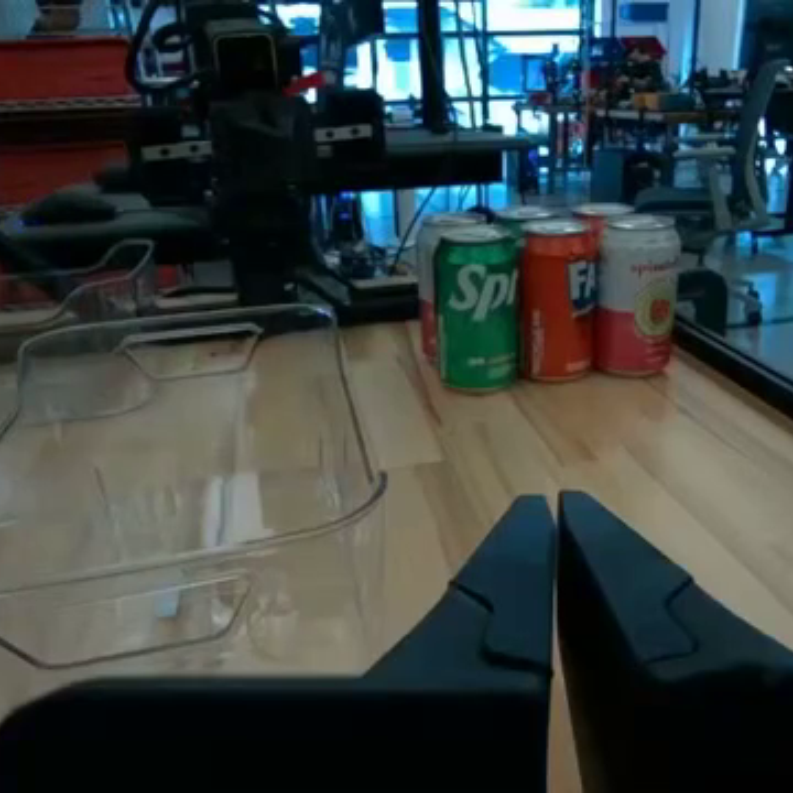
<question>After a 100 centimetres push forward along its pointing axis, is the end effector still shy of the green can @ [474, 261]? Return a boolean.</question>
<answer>False</answer>
